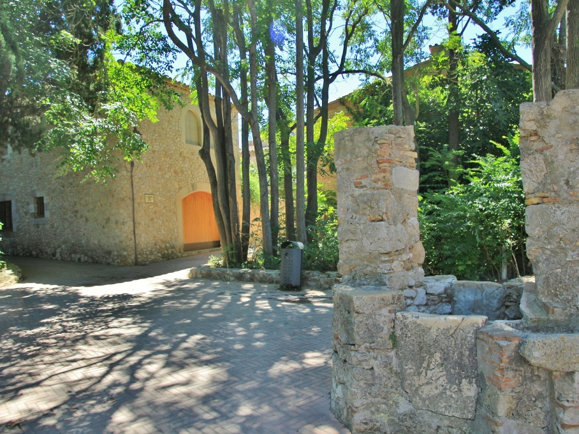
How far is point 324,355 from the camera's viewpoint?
515cm

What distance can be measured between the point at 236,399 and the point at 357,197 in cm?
223

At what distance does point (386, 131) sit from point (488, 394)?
7.89 feet

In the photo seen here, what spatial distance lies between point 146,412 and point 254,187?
660 inches

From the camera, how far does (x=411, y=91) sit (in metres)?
12.1

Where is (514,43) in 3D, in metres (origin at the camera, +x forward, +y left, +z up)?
(13.37, -7.14, 5.49)

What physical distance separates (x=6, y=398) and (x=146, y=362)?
1.41 meters

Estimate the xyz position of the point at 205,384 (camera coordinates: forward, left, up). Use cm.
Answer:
(444, 87, -173)

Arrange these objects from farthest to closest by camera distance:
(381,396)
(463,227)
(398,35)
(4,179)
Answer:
(4,179) > (398,35) > (463,227) > (381,396)

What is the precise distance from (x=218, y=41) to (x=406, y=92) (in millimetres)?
5424

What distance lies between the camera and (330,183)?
1942 centimetres

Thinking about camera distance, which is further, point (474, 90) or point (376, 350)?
point (474, 90)

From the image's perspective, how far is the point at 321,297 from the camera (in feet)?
28.3

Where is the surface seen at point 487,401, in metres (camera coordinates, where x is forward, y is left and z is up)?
(3.02, -1.41, -1.31)

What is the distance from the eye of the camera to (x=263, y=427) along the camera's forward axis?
3498 mm

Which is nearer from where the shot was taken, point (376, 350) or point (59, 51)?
point (376, 350)

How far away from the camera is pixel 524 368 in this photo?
9.54 ft

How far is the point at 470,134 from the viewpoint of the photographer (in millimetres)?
12045

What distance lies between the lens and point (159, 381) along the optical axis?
459 centimetres

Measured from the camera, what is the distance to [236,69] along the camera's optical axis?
37.2ft

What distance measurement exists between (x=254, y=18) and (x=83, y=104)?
4699mm

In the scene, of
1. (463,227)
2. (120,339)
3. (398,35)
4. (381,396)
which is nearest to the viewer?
(381,396)

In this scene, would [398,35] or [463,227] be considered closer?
[463,227]
